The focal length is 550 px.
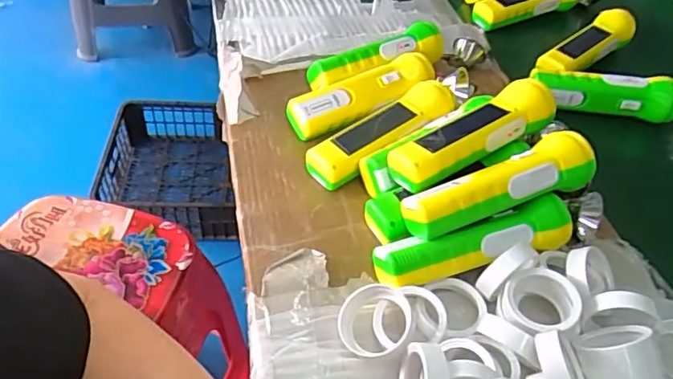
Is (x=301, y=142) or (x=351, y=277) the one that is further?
(x=301, y=142)

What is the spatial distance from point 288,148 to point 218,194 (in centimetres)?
99.9

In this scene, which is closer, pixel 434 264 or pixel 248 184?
pixel 434 264

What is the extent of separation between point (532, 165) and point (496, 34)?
316 mm

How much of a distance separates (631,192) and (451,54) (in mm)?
253

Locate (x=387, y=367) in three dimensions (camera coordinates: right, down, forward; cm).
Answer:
(3.5, 12.4, 38.5)

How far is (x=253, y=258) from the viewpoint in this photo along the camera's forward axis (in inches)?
18.00

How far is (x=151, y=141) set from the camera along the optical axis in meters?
1.604

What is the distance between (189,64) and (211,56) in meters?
0.087

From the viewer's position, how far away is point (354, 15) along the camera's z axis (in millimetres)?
700

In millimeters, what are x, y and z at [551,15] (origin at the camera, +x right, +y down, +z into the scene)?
(267, -216, 689)

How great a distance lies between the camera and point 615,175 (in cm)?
61.5

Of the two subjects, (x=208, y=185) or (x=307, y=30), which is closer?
(x=307, y=30)

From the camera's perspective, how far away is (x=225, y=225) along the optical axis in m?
1.356

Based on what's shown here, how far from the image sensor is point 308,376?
379mm

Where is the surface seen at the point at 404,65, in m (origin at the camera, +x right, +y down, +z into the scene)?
(0.069, -0.126, 0.562)

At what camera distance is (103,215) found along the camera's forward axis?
30.78 inches

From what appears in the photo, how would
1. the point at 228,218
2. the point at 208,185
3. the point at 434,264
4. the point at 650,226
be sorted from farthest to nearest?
the point at 208,185
the point at 228,218
the point at 650,226
the point at 434,264

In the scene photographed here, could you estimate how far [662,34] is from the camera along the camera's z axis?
37.73 inches

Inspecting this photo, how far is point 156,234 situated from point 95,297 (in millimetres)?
453

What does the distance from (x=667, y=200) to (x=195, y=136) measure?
1.287 meters

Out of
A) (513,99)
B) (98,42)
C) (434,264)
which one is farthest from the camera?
(98,42)

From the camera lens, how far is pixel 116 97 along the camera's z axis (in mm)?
1874
